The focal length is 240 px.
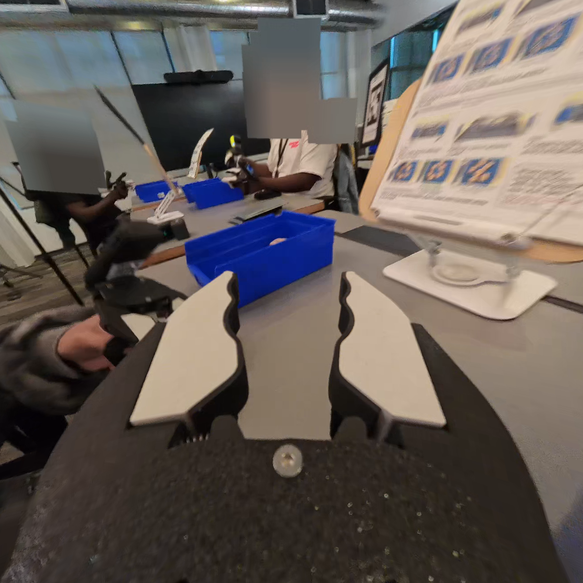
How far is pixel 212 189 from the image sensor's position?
4.513ft

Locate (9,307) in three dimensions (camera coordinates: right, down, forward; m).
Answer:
(-2.960, 0.171, 2.568)

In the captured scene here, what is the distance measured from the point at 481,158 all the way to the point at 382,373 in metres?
0.378

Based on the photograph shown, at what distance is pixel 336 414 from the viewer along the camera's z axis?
0.264m

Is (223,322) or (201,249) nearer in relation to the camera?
(223,322)

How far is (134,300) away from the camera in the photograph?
0.920ft

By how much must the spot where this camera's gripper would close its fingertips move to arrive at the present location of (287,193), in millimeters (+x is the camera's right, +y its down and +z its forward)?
(-22, -535, 1216)

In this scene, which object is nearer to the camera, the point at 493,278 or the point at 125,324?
the point at 125,324

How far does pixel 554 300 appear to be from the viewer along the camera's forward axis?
0.361 meters

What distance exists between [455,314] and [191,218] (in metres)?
1.168

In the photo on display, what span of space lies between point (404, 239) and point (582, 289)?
13.08 inches

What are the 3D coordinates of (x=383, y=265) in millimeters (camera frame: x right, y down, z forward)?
(200, -56, 533)

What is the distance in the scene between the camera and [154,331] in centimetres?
8.6

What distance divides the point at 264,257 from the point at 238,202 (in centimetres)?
103.0

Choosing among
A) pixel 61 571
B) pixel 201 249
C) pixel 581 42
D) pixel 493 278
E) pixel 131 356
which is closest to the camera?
pixel 61 571

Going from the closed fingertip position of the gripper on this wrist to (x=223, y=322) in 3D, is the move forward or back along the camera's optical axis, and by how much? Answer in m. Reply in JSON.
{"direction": "back", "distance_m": 0.053}

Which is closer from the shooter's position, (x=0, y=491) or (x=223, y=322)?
(x=223, y=322)

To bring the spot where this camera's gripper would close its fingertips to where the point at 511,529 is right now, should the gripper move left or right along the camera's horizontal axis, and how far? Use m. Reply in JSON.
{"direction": "right", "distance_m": 0.040}

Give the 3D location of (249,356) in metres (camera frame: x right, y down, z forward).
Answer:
(-0.062, 0.096, 0.361)

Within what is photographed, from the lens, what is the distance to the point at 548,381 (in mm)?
260

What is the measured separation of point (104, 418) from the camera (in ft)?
0.196

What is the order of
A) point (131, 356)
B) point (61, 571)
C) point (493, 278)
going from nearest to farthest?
1. point (61, 571)
2. point (131, 356)
3. point (493, 278)

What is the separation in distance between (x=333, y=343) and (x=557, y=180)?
30.5 centimetres

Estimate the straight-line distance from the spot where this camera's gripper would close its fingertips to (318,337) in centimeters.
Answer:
24.6

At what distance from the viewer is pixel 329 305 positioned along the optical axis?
17.41 inches

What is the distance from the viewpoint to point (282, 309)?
0.451 m

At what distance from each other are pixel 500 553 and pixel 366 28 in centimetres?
715.5
